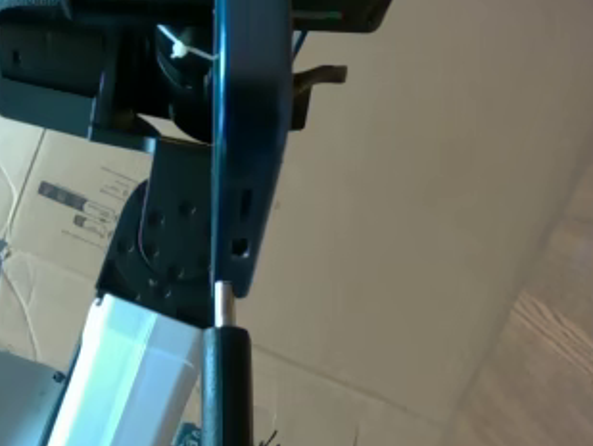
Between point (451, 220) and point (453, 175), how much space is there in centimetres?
6.0

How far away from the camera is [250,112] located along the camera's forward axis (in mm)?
72

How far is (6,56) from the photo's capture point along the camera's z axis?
0.257 meters

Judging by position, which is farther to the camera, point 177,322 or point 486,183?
point 486,183

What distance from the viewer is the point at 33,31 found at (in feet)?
0.833

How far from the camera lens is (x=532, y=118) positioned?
0.856 meters

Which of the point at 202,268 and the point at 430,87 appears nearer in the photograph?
the point at 202,268

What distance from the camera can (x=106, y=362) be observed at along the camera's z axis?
267 millimetres

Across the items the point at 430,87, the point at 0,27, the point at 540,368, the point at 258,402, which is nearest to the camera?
the point at 0,27

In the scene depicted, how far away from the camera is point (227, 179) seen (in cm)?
8.0

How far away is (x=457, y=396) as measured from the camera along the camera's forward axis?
2.968 ft

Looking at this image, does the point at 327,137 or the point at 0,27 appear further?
the point at 327,137

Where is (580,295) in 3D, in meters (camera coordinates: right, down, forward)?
(0.323, 0.083, 0.732)

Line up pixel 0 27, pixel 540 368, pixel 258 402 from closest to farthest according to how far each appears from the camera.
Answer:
pixel 0 27 < pixel 540 368 < pixel 258 402

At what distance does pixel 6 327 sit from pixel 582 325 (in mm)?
727

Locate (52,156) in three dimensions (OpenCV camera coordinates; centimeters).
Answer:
(-32.3, -8.8, 80.6)

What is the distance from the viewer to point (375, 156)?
859mm

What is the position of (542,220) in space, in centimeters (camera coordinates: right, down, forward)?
(33.1, -0.3, 87.2)

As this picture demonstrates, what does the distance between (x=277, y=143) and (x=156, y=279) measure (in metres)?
0.199

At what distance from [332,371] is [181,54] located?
74.0cm

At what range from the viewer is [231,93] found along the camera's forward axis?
71 millimetres

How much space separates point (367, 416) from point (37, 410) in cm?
360.7

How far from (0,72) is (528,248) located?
2.513 ft
